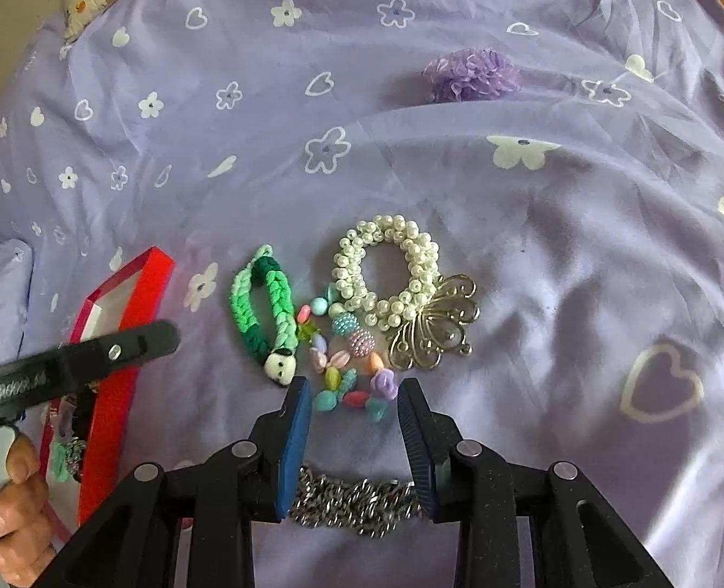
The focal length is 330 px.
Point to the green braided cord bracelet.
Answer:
[264,303]

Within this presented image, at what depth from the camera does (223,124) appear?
0.367 m

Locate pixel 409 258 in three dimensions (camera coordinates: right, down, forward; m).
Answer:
(0.024, -0.017, 0.162)

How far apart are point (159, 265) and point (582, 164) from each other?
0.332m

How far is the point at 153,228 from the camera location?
34.4 cm

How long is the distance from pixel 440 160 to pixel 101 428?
0.302 m

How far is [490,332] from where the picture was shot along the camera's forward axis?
13.5cm

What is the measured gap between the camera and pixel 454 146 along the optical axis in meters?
0.189

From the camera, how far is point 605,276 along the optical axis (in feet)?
0.394

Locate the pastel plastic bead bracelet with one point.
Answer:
(348,373)

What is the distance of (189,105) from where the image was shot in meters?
0.381

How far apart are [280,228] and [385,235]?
8.7cm

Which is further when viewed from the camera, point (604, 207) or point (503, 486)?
point (604, 207)

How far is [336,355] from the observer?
0.157 meters

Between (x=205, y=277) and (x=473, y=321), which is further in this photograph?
(x=205, y=277)

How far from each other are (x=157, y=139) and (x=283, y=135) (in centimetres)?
27.5

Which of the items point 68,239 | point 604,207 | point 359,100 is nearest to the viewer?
point 604,207

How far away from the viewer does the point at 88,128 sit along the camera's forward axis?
0.360m

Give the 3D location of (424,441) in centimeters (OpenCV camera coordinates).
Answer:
(1.7, 4.0, 8.3)
